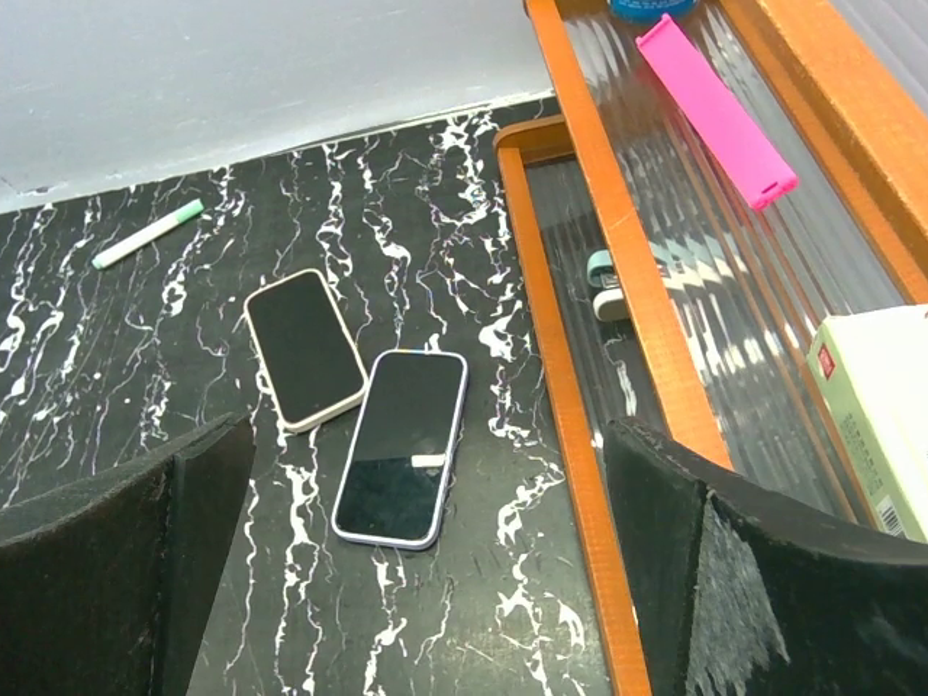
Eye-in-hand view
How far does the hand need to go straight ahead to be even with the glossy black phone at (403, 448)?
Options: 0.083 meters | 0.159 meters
0.159 meters
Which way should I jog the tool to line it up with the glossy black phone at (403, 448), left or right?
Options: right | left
left
